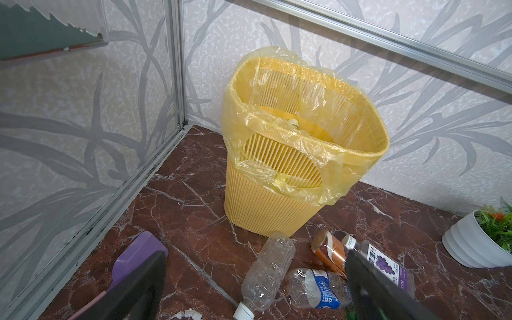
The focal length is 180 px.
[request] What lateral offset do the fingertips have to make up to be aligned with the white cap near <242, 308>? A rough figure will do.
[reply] 2 cm left.
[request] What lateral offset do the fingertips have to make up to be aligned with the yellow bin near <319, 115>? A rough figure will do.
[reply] 16 cm right.
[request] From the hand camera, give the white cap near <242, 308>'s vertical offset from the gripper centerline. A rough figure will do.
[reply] 26 cm down.
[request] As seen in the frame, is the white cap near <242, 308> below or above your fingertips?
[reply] Below.
